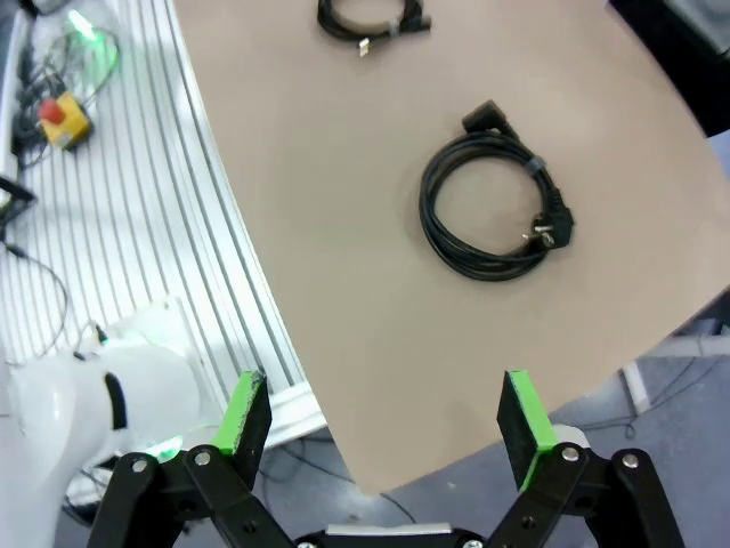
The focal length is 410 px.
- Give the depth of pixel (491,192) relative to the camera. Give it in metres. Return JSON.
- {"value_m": 0.398}
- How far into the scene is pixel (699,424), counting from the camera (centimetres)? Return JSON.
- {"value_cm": 114.0}
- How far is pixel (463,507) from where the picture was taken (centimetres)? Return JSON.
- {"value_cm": 113.4}
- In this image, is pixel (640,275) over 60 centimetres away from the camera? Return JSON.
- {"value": false}
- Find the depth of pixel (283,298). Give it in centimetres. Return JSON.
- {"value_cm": 38.7}
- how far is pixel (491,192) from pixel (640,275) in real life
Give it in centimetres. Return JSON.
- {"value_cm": 19.3}
